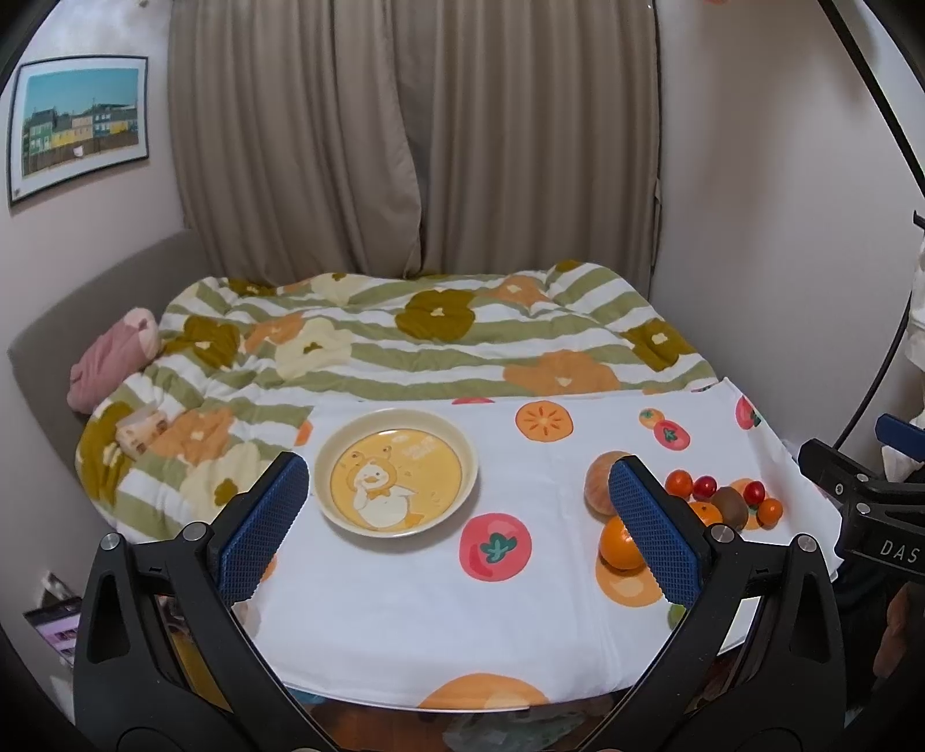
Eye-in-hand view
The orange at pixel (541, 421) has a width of 83 mm.
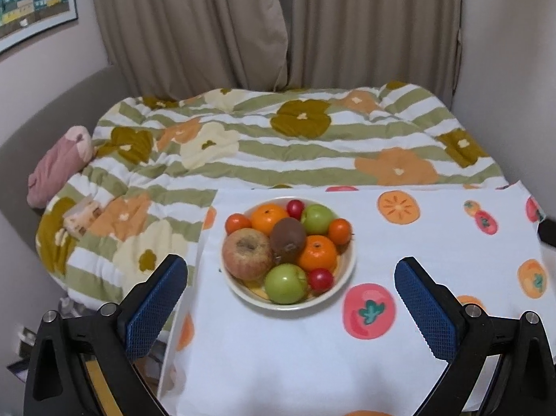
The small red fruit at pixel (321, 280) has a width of 31 mm.
